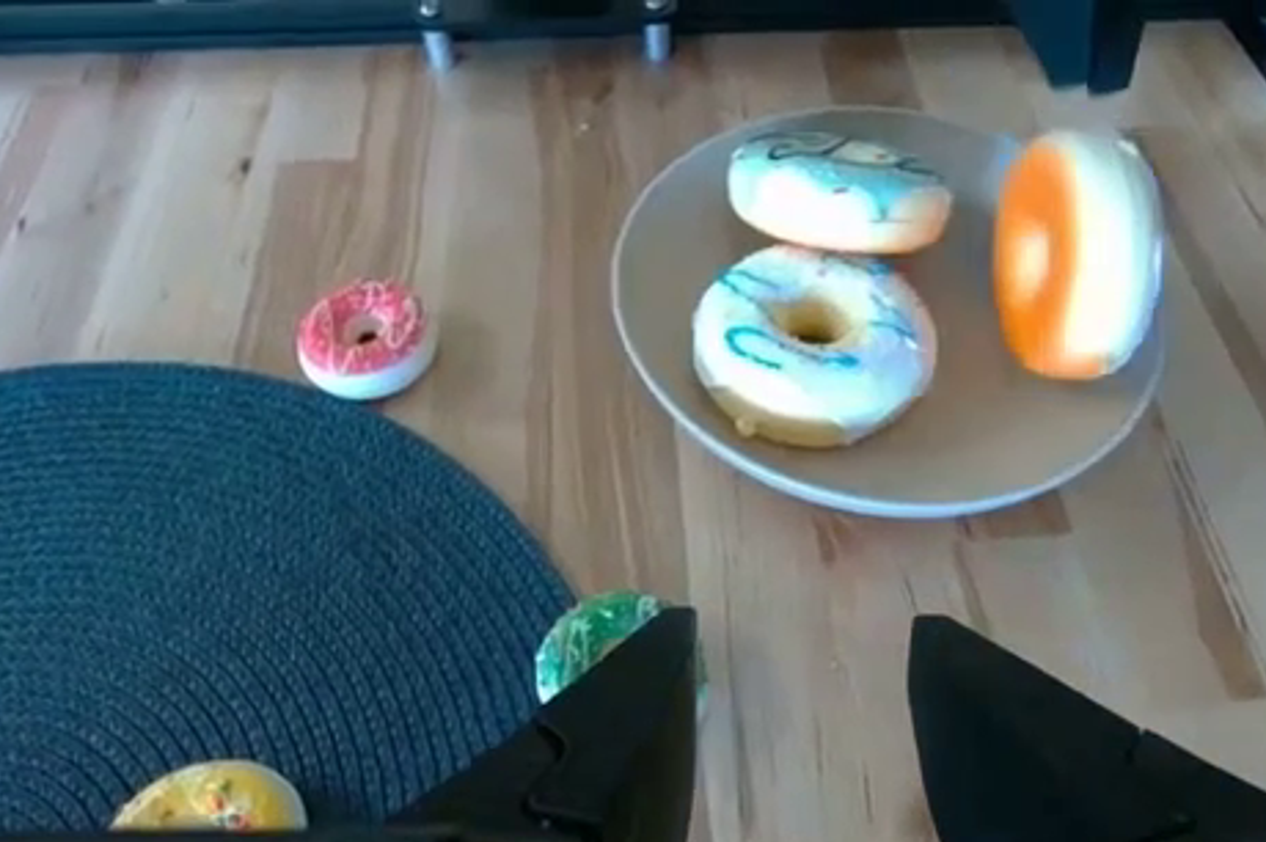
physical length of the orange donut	0.080m
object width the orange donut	0.056m
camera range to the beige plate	0.315m
